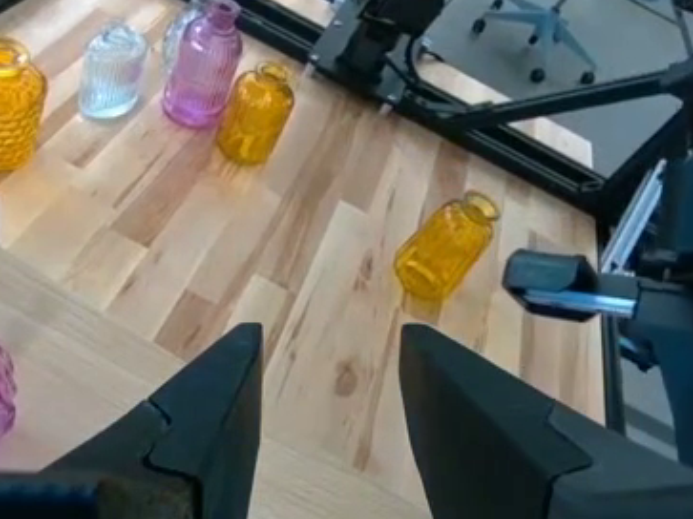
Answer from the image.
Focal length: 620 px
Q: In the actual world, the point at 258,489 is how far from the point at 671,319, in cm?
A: 18.8 centimetres
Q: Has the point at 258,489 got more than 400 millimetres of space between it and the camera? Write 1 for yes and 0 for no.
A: 0
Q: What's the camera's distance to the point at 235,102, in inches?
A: 23.2 inches
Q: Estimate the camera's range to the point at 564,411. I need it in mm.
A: 76 millimetres
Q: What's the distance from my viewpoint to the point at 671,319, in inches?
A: 10.2 inches
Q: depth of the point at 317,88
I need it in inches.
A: 30.0 inches
